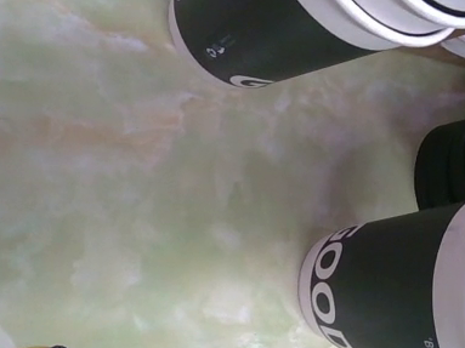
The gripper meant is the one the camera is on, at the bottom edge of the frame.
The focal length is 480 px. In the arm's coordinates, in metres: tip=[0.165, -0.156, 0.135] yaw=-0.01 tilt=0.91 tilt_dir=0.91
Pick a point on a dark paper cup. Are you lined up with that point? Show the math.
Dark paper cup: pixel (430, 294)
Spot straight below the gripper: (114, 305)
Gap right in the picture ~ 0.083 m
Gap up in the picture ~ 0.007 m
Picture right, in the arm's axes = (cos(yaw), sin(yaw)) = (cos(-0.01), sin(-0.01)) = (1.000, -0.010)
Picture up, in the arm's axes = (-sin(yaw), cos(yaw)) = (0.010, 1.000)
Move = gap right * picture right + gap up * picture up = 0.083 * (1.000, -0.010) + 0.007 * (0.010, 1.000) = (0.083, 0.006) m
Target = tip + move = (0.165, -0.156) + (0.083, 0.006) = (0.248, -0.150) m
Distance to move = sqrt(0.083**2 + 0.006**2) = 0.083 m
Lined up (within 0.02 m)? 0.083 >= 0.02, so no
